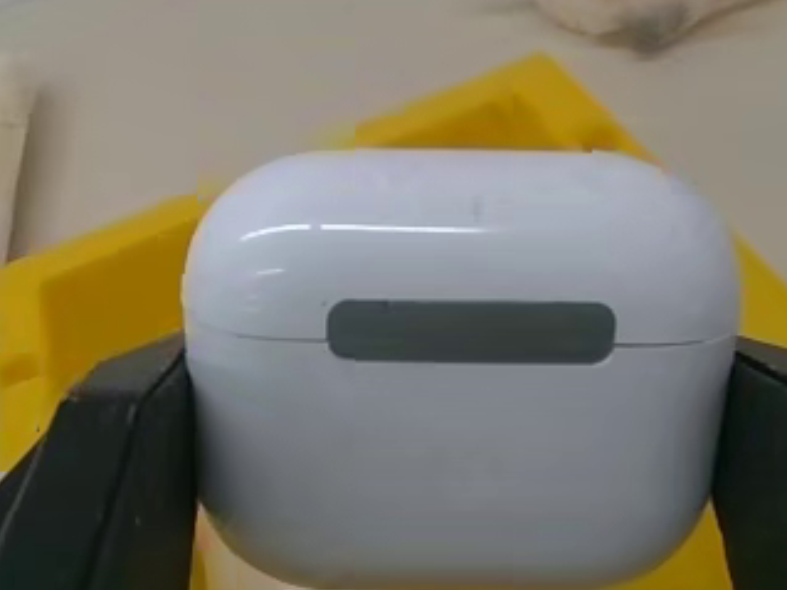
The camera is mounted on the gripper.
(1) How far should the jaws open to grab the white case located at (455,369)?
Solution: About 4.8cm
